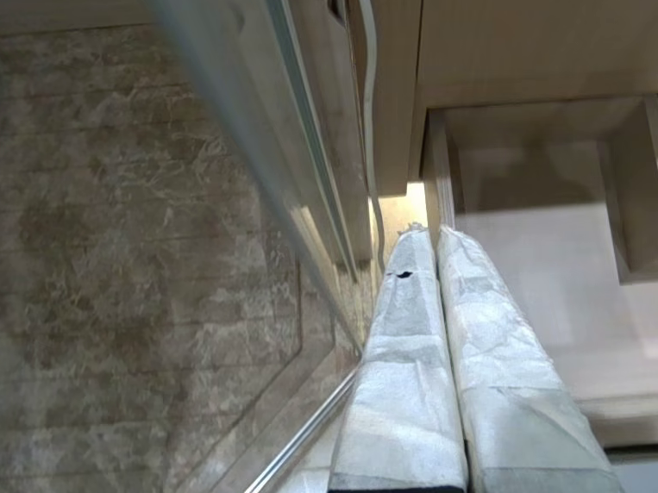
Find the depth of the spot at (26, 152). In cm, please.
107.0 cm
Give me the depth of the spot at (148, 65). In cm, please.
109.2 cm
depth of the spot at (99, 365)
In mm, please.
933 mm
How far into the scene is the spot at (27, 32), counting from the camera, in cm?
113.8 cm
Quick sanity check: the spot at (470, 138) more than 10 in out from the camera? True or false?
true
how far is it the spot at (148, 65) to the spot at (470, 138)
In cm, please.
67.4 cm
